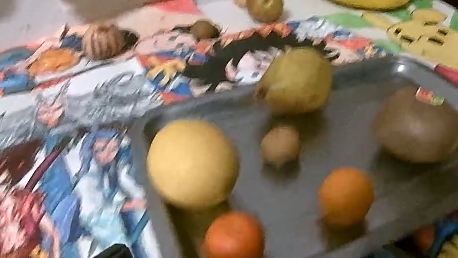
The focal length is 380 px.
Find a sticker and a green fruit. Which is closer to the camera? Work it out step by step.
Sticker: at (429, 97), depth ≈ 25.4 cm
Green fruit: at (264, 3), depth ≈ 47.6 cm
Compare the depths: 25.4 < 47.6
Closer: sticker
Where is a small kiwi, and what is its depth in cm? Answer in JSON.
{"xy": [204, 29], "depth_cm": 45.9}
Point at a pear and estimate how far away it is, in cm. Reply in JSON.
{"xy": [296, 80], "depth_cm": 29.7}
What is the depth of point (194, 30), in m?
0.461
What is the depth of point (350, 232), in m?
0.231
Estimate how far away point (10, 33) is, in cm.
44.7
